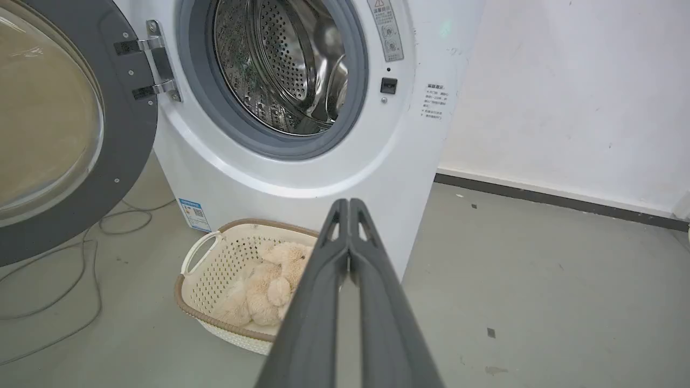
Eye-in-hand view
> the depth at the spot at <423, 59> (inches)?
About 13.4 inches
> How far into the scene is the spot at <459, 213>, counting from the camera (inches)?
About 35.5 inches
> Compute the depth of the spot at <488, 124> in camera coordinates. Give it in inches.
About 33.1 inches
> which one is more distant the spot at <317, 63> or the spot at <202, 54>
The spot at <317, 63>
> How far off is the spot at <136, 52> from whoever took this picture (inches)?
About 16.7 inches
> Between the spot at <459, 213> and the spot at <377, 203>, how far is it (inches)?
About 20.4 inches
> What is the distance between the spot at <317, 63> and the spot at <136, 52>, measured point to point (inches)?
About 18.3 inches
